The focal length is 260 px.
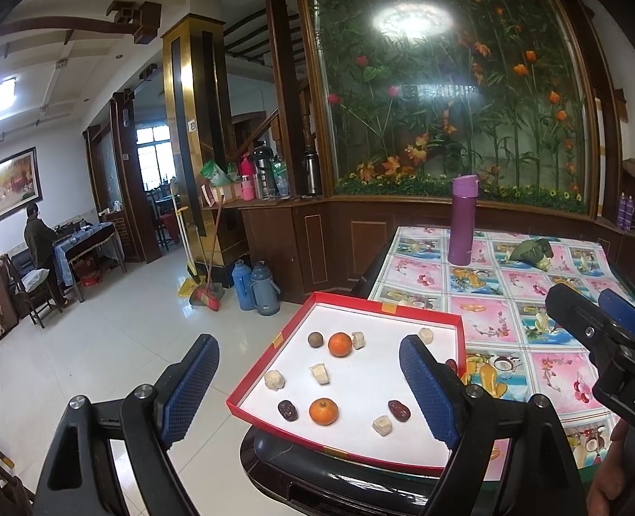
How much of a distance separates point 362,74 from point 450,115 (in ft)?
1.880

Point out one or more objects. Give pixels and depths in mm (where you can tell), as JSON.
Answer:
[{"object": "person", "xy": [36, 242]}, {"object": "purple flask", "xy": [463, 220], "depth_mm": 552}, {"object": "red-rimmed tray", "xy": [431, 316], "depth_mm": 395}, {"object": "green leafy vegetable", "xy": [531, 250], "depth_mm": 531}, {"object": "patterned cloth", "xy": [525, 318], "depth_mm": 369}]

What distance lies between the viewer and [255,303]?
183.9cm

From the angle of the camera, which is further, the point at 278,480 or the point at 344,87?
the point at 344,87

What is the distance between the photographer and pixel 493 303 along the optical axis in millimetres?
430

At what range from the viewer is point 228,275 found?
2.186 m

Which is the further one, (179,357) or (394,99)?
(179,357)

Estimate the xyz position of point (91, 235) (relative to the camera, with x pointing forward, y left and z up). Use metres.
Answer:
(2.392, 2.856, 0.317)

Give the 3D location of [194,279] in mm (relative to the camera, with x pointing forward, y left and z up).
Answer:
(2270, 1159, -193)

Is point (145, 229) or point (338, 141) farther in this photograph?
point (145, 229)

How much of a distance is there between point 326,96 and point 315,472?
175.1 centimetres

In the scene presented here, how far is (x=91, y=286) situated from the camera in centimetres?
259.4

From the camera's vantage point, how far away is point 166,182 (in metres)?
4.332

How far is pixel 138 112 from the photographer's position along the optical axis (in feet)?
11.039

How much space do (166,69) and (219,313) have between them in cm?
224.9

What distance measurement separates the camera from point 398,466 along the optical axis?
7.15 inches

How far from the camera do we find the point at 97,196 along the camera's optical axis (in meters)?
3.303

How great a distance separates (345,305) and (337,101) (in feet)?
4.759
